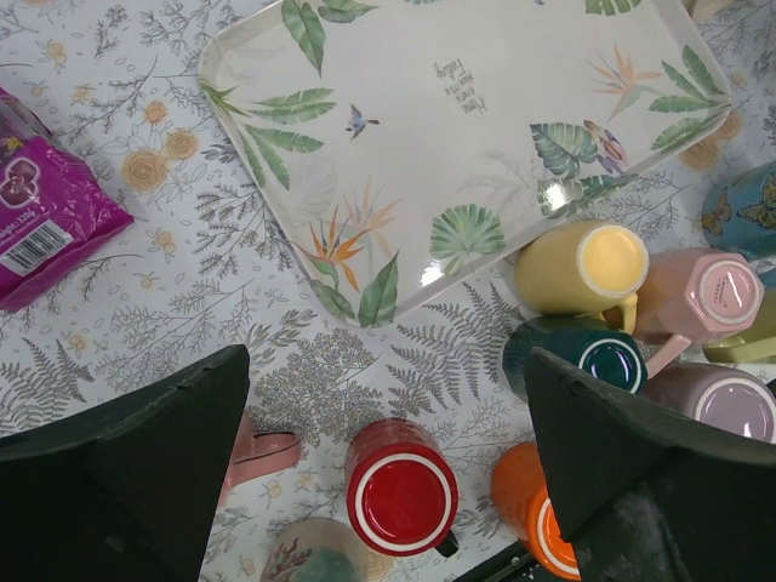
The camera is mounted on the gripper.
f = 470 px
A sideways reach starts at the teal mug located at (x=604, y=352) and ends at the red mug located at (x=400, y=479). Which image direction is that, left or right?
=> left
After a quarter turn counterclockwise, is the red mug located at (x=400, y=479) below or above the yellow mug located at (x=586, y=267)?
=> below
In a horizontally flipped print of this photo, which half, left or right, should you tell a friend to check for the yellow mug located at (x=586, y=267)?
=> left
